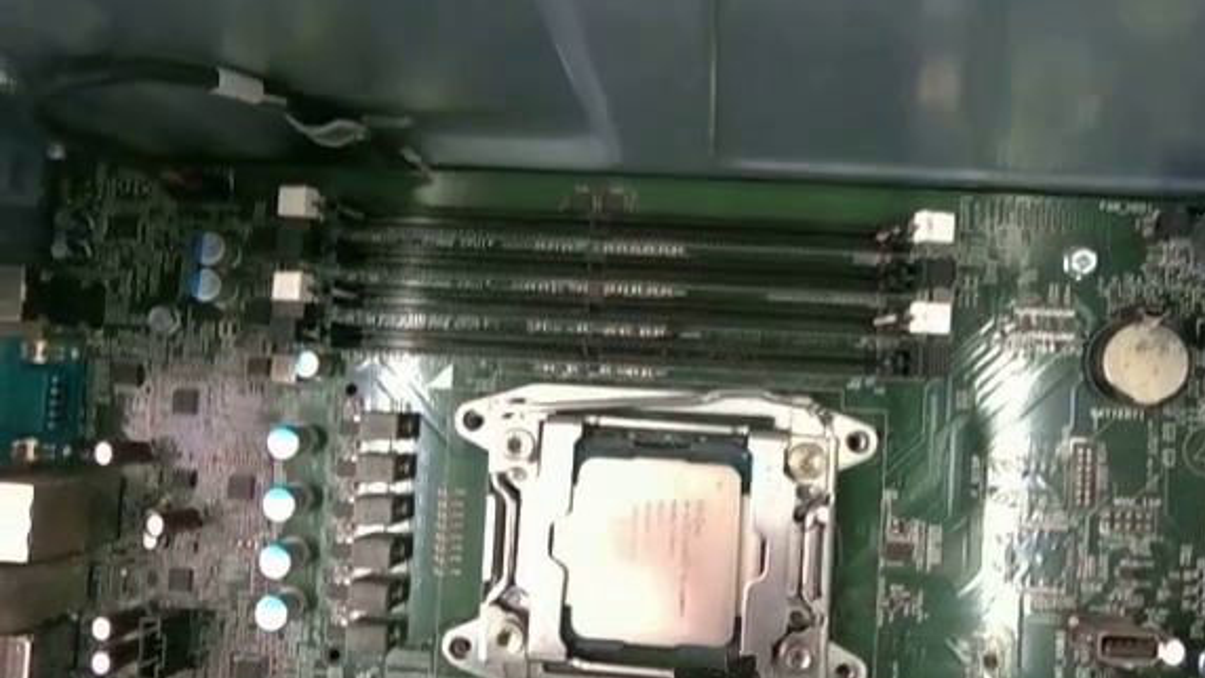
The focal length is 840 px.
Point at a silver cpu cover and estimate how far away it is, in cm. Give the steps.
Position in the image: (662, 521)
Opposite edges: (486, 537), (831, 553)
Apparent size = sqrt((831 - 486)**2 + (553 - 537)**2) = 345 px
Physical size ~ 8.2 cm
Depth = focal length * physical size / apparent size = 840 * 8.2 / 345 = 20.0 cm
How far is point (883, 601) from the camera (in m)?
0.201
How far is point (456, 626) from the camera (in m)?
0.205
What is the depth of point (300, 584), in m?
0.207
